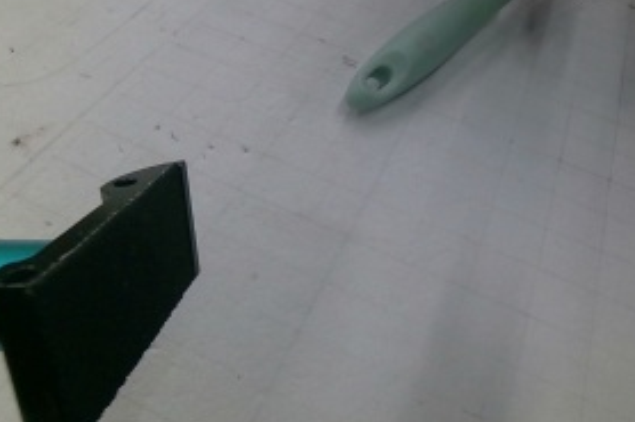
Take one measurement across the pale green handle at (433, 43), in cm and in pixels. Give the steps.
Real size ≈ 2.5 cm
Opposite edges: (415, 21), (447, 60)
Apparent size = √((447 − 415)² + (60 − 21)²) = 50 px
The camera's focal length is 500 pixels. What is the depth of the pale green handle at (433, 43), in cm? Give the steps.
Distance from the camera = focal length × real size / apparent size = 500 × 2.5 / 50 = 25.0 cm
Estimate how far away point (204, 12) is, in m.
0.260
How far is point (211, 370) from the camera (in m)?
0.154
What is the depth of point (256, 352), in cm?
15.9
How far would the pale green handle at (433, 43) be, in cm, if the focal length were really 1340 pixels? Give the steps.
Distance from the camera = focal length × real size / apparent size = 1340 × 2.5 / 50 = 67.0 cm
